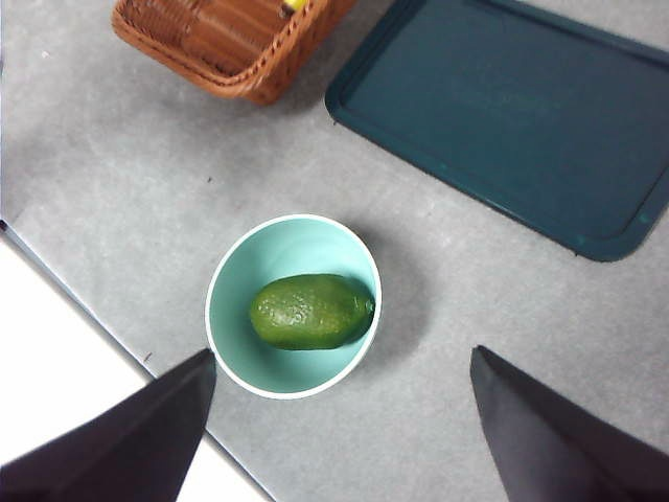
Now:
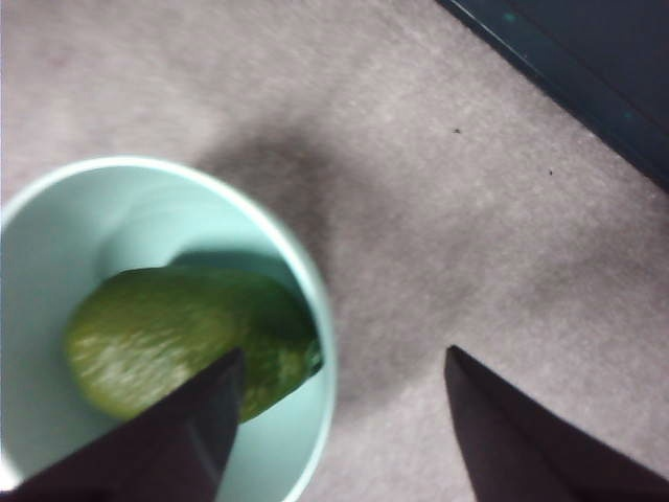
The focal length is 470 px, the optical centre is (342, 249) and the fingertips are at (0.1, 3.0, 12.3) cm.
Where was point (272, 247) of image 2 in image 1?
[347, 271]
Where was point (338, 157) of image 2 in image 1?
[375, 231]
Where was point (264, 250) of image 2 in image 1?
[342, 273]
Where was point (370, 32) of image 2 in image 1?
[386, 181]
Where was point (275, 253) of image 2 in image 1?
[348, 274]
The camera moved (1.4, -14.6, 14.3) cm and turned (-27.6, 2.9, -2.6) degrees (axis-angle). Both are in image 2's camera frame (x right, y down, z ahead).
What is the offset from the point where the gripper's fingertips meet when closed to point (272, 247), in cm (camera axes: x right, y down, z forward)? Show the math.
Same point in image 1: (347, 271)
Lens distortion: small
With the camera's turn undone = (347, 271) rotated by (27.6, -2.9, 2.6) degrees = (327, 30)
Parallax in y = 30 − 247 = -217 px
Pixels from centre = 30 − 249 = -219 px
Depth = (focal length × move down − pixels from centre × move ahead) / parallax = (470 × (-14.6) − (-219) × 14.3) / (-217) = (-6862 − (-3131.7)) / (-217) = -3730.3 / (-217) = 17.2 cm
Right of the camera = (x − centre x) × depth / focal length = (272 − 342) × 17.2 / 470 = -2.6 cm
Down from the camera = (y − centre y) × depth / focal length = (247 − 249) × 17.2 / 470 = -0.1 cm
Offset = (right, down, depth) − fingertips = (-2.6, -0.1, 17.2) − (0.1, 3.0, 12.3) = (-2.7, -3.1, 4.9) cm
Between the fingers? no
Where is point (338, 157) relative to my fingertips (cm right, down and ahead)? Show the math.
Same point in image 1: (375, 231)
Lens distortion: small
With the camera's turn undone = (375, 231) rotated by (27.6, -2.9, 2.6) degrees = (360, -18)
Parallax in y = -18 − 157 = -175 px
Pixels from centre = -18 − 249 = -267 px
Depth = (focal length × move down − pixels from centre × move ahead) / parallax = (470 × (-14.6) − (-267) × 14.3) / (-175) = (-6862 − (-3818.1)) / (-175) = -3043.9 / (-175) = 17.4 cm
Right of the camera = (x − centre x) × depth / focal length = (338 − 342) × 17.4 / 470 = -0.1 cm
Down from the camera = (y − centre y) × depth / focal length = (157 − 249) × 17.4 / 470 = -3.4 cm
Offset = (right, down, depth) − fingertips = (-0.1, -3.4, 17.4) − (0.1, 3.0, 12.3) = (-0.2, -6.4, 5.1) cm
Between the fingers? no
